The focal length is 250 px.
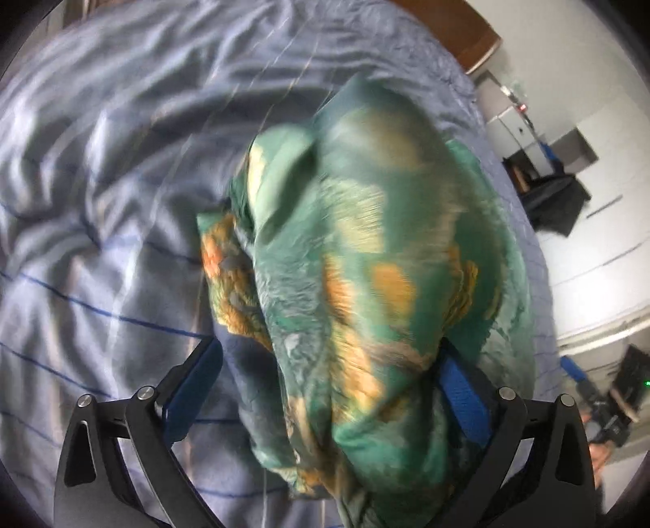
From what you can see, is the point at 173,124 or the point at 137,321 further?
the point at 173,124

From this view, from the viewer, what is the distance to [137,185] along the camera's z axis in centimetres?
12.9

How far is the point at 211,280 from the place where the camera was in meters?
0.136

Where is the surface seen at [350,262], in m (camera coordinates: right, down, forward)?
(0.009, -0.003, 0.085)

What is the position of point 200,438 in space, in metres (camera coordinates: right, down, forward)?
(-0.067, 0.090, 0.103)

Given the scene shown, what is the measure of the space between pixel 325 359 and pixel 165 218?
0.131m

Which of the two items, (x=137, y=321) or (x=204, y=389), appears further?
(x=137, y=321)

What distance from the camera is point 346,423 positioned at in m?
0.082

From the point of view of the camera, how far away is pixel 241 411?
12.1 cm

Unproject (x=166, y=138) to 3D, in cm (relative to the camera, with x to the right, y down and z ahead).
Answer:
(-11.7, -10.0, 14.3)

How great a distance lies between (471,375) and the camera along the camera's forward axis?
0.243ft

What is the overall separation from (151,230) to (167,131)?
3.21 inches

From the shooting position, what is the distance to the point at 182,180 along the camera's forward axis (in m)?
0.148

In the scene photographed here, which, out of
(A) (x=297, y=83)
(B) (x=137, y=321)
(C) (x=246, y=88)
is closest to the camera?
(B) (x=137, y=321)

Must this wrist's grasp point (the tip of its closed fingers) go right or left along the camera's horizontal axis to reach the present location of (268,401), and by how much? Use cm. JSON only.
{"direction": "left", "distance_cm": 3.1}

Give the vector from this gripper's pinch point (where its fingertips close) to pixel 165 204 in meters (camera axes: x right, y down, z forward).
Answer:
(-0.103, -0.079, 0.008)

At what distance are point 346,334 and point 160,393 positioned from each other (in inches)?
2.72

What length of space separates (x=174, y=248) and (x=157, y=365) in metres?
0.071

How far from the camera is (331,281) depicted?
0.090 m

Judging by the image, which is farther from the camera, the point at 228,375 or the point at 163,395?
the point at 228,375

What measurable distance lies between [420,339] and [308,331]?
0.134 feet

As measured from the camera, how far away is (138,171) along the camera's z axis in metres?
0.130

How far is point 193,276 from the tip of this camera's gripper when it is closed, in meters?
0.086

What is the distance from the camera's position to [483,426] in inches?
2.24

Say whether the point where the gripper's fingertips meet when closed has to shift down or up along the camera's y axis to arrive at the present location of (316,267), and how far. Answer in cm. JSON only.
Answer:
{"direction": "up", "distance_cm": 3.6}

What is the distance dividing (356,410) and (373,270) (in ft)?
0.165

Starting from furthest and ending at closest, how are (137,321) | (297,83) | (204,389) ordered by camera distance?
(297,83) > (137,321) > (204,389)
